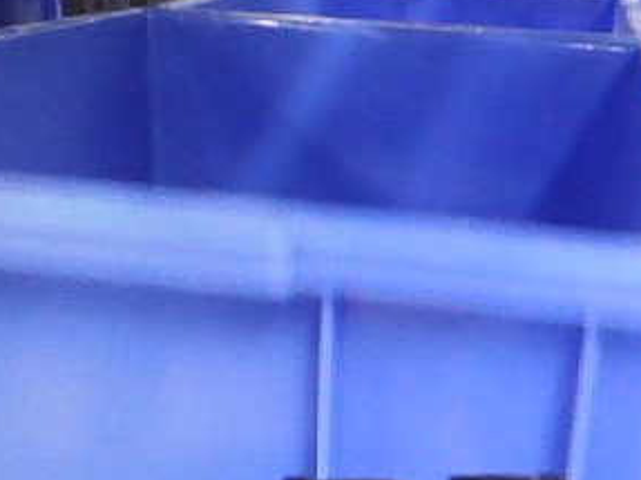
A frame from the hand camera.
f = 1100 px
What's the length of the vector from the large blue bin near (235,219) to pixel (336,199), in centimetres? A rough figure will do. About 46cm
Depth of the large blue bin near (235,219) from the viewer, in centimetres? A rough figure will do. About 27cm
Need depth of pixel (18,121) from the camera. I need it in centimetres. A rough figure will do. About 57cm
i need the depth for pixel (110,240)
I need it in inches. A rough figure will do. About 11in
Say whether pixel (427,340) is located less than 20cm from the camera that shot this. No
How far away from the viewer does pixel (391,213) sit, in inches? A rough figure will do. About 28in
